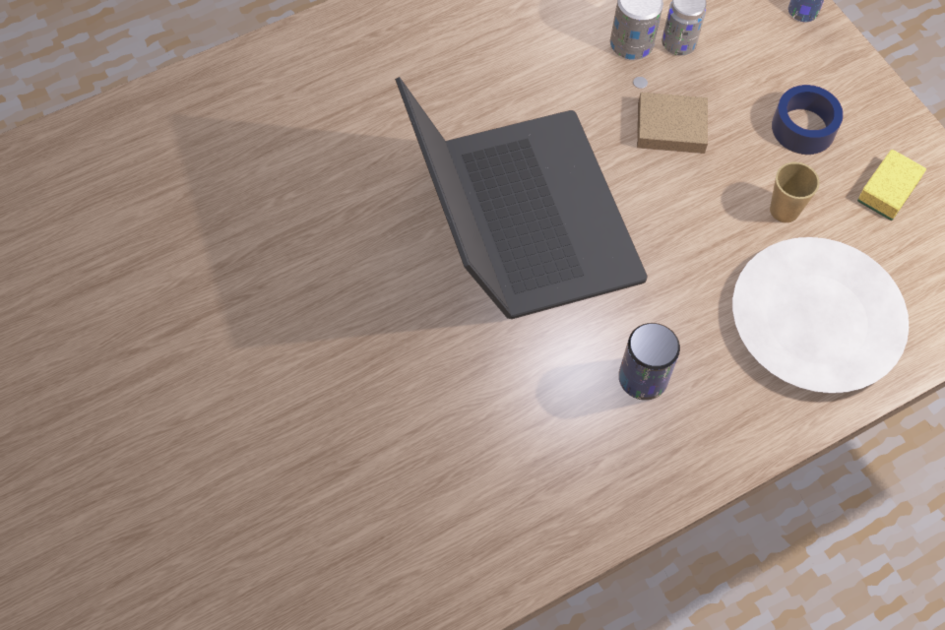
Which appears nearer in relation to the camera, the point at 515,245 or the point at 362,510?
the point at 362,510

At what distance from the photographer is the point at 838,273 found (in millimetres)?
2100

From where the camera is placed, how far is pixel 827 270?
82.77 inches

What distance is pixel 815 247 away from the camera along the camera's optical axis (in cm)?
210.8

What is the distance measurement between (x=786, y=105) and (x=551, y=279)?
49.1 centimetres

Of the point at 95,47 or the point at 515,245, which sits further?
the point at 95,47

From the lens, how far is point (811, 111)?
2.252 m

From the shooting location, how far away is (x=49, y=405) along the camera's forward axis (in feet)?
6.434

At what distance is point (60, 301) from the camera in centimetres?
204.0

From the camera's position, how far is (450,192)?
1.984 m

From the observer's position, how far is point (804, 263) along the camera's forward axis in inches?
82.84

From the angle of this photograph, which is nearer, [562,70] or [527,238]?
[527,238]

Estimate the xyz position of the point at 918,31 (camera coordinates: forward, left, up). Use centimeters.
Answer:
(338.9, -110.5, 70.0)

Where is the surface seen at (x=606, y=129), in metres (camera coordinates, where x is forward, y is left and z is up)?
(2.222, -0.218, 0.301)

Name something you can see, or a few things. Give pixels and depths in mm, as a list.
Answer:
- laptop [530, 211]: 2129 mm
- cup [792, 191]: 2149 mm

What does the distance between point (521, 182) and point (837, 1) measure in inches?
64.12

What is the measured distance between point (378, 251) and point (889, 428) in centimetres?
132.8

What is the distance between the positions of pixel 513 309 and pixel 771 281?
39.9cm
